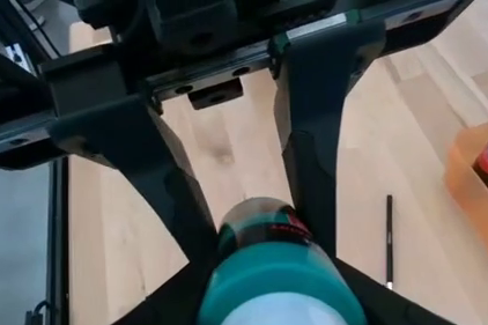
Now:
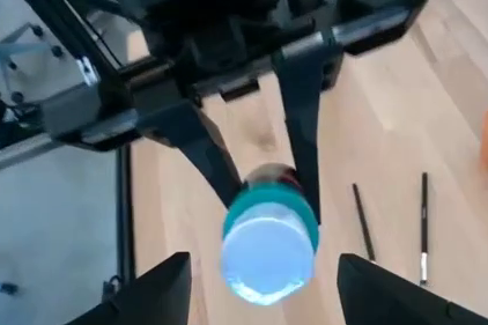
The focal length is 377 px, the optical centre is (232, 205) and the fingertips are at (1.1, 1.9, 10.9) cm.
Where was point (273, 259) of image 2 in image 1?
out of view
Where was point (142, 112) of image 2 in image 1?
[63, 111]
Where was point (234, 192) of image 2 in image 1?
[208, 248]
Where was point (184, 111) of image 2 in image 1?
[132, 116]
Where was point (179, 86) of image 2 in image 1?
[126, 76]
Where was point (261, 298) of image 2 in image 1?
out of view
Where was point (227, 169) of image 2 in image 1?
[195, 205]
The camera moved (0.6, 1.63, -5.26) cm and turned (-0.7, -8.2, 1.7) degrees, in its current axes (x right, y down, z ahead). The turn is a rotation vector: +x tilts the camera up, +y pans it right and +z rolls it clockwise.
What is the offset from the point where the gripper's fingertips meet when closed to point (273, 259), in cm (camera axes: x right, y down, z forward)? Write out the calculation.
In image 1: out of view, so can't triangulate
Estimated depth ~ 10.6 cm
Right of the camera = (x - centre x) * depth / focal length = (273 - 232) * 10.6 / 377 = 1.2 cm
Down from the camera = (y - centre y) * depth / focal length = (259 - 205) * 10.6 / 377 = 1.5 cm
Offset = (right, down, depth) - fingertips = (1.2, 1.5, 10.6) - (1.1, 1.9, 10.9) = (0.1, -0.4, -0.3) cm
If I closed now, would that point be between the fingertips? yes
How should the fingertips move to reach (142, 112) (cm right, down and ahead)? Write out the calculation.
In image 1: (63, 111)
Lens distortion: small
Corrected for the turn = (63, 111) rotated by (0.7, 8.2, -1.7) degrees = (121, 115)
Disparity in x = 121 - 142 = -21 px
Pixels from centre = 121 - 232 = -111 px
Depth = (focal length * move right - pixels from centre * move ahead) / disparity = (377 * 0.6 - (-111) * (-5.26)) / (-21) = (226.2 - 583.86) / (-21) = -357.66 / (-21) = 17.0 cm
Right of the camera = (x - centre x) * depth / focal length = (142 - 232) * 17.0 / 377 = -4.1 cm
Down from the camera = (y - centre y) * depth / focal length = (112 - 205) * 17.0 / 377 = -4.2 cm
Offset = (right, down, depth) - fingertips = (-4.1, -4.2, 17.0) - (1.1, 1.9, 10.9) = (-5.2, -6.1, 6.1) cm
If I closed now, would that point be between the fingertips? no
